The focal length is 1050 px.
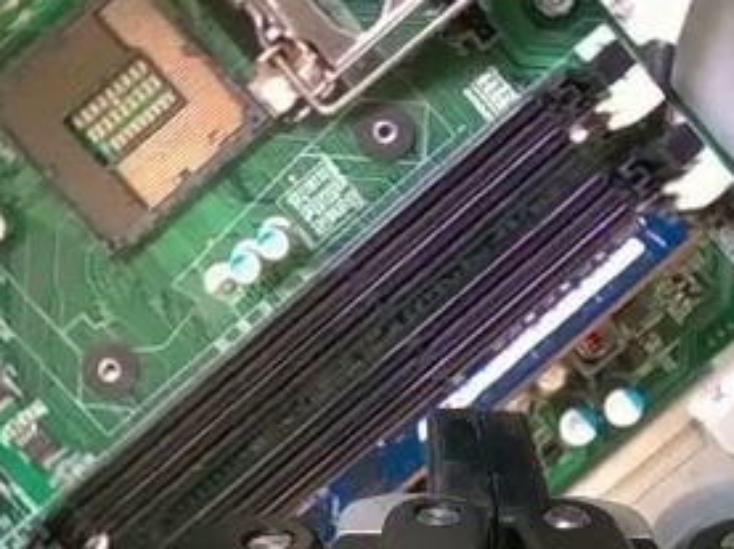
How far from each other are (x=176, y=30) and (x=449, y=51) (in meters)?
0.054

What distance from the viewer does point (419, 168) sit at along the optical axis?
212 millimetres

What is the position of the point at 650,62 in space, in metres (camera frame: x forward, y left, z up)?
(0.202, -0.056, 0.042)

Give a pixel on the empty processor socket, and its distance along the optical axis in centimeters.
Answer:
[123,99], 20.9 centimeters

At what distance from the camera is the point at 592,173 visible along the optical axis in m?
0.205

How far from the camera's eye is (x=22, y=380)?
222mm

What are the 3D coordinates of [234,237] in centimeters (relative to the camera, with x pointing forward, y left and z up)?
(21.5, 2.7, 0.8)

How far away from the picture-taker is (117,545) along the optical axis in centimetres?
22.3

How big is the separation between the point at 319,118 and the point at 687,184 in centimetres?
7.3

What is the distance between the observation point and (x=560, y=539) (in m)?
0.116

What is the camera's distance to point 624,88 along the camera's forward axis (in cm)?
19.2

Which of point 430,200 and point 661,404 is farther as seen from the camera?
point 661,404

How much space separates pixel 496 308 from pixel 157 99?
80 millimetres

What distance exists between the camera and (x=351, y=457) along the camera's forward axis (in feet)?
0.705

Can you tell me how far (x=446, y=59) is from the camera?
207 mm

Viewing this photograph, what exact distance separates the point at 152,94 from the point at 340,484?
8.7 centimetres
